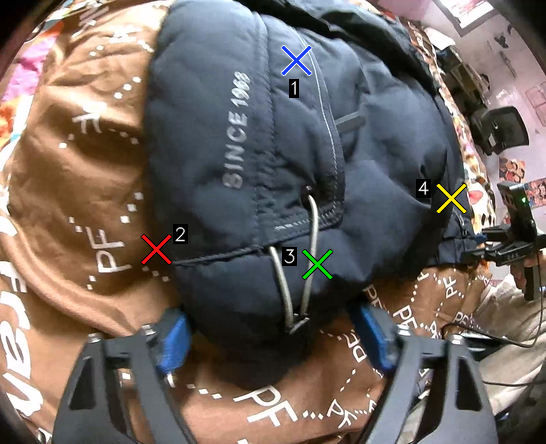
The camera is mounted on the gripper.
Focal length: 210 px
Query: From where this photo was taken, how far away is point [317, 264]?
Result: 0.076 m.
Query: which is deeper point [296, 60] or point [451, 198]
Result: Point [451, 198].
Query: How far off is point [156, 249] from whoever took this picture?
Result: 0.108 m.
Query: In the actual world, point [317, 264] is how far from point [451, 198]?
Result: 0.138 m.
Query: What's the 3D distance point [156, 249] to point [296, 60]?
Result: 0.122 m.
